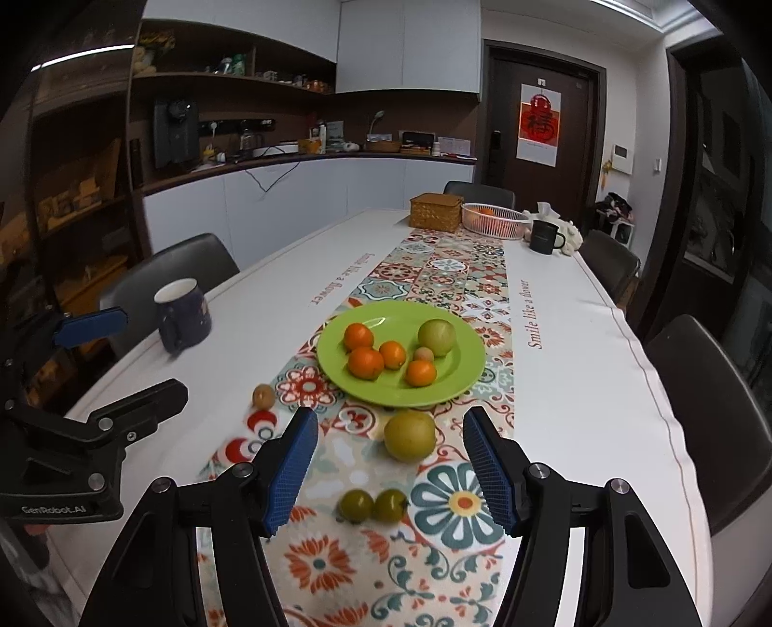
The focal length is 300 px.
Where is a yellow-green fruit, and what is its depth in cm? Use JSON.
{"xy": [408, 434], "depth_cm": 24.7}
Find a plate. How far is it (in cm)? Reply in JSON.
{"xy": [398, 320], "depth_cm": 45.6}
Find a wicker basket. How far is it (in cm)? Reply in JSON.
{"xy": [438, 212], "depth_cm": 91.5}
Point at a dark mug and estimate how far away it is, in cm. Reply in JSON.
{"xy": [181, 303], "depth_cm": 35.6}
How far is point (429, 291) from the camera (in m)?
0.566
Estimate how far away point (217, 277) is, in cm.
60.3
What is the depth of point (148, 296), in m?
0.450
